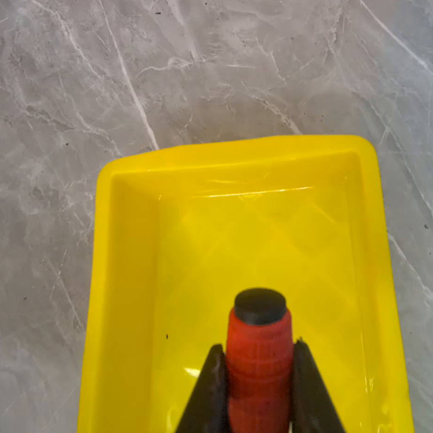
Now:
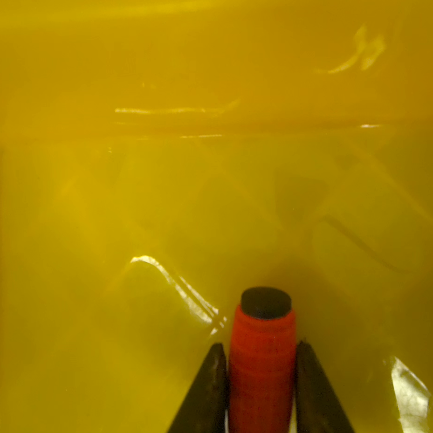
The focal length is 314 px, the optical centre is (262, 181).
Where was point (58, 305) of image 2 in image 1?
[181, 268]
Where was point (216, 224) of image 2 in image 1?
[248, 230]
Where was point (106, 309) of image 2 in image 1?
[201, 269]
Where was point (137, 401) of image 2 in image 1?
[215, 310]
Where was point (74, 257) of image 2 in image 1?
[188, 247]
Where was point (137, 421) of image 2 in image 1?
[214, 319]
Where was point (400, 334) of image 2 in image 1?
[326, 271]
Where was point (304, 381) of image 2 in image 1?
on the gripper
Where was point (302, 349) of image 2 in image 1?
on the gripper
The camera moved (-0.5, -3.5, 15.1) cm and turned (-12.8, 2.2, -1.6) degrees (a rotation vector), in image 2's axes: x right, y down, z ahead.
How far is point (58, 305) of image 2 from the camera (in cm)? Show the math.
In image 1: (181, 268)
Lens distortion: small, but non-square pixels can throw off triangulation
Depth: about 11.1 cm
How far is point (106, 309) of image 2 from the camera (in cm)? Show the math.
In image 1: (201, 269)
Lens distortion: small, but non-square pixels can throw off triangulation
Depth: about 11.0 cm
